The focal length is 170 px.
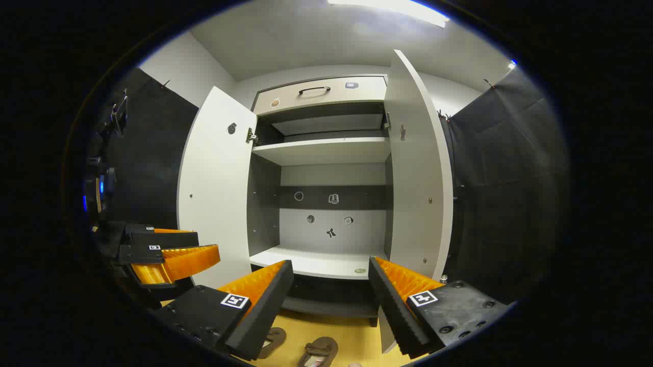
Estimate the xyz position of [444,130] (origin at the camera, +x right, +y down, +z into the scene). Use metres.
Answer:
(0.954, -0.541, 1.019)

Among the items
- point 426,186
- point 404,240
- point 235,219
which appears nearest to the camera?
point 426,186

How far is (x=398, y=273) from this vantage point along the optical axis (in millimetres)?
104

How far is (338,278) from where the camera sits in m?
0.421

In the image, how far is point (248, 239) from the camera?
19.85 inches

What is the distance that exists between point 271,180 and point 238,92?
1.821 metres

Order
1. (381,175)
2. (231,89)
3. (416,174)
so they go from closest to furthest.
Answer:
(416,174)
(381,175)
(231,89)

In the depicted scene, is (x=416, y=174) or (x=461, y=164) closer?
(x=416, y=174)

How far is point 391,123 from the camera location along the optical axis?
402mm

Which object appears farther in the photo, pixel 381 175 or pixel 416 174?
pixel 381 175

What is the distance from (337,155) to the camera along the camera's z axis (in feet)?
2.056

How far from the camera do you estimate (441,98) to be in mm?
1149

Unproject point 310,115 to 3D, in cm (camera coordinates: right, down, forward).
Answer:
(-7.5, -32.9, 59.6)

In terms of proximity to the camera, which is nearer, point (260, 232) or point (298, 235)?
point (260, 232)

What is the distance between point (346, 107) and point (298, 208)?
0.539 m

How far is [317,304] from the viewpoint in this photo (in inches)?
17.42

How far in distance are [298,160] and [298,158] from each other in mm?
28

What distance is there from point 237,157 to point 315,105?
13.24 inches

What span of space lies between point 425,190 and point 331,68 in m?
1.926

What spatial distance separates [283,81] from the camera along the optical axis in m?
1.411

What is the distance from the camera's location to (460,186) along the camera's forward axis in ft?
2.915

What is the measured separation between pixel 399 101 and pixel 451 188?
271mm

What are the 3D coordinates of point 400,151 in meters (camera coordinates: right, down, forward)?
(0.167, -0.096, 0.348)
